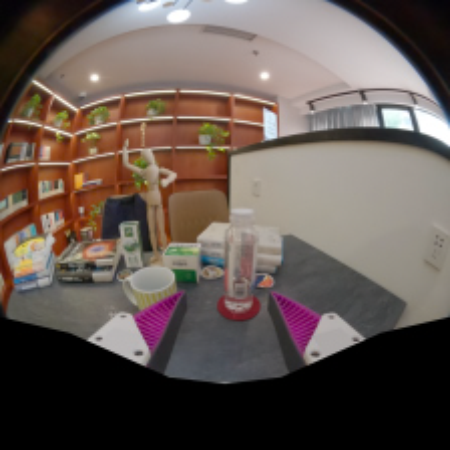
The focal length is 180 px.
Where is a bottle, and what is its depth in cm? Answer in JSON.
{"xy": [242, 238], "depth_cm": 27.0}
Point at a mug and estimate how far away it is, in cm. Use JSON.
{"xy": [145, 286], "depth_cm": 27.6}
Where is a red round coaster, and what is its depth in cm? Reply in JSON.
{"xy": [256, 308], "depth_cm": 31.3}
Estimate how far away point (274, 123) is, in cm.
89.0
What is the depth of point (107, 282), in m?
0.36
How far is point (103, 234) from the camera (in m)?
0.91
